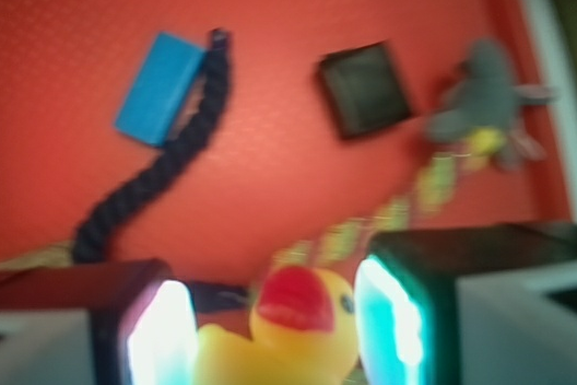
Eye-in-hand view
Question: Would you mind estimating how wide the blue block at (160,86) is? Answer in centimeters. Return JSON.
Answer: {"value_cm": 3.3}

Question: how far away is the blue block at (160,86) from the camera in this shot
Answer in centimeters. Return JSON.
Answer: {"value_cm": 21.6}

Question: What does the blue block at (160,86) measure lengthwise? Answer in centimeters. Return JSON.
Answer: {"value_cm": 6.8}

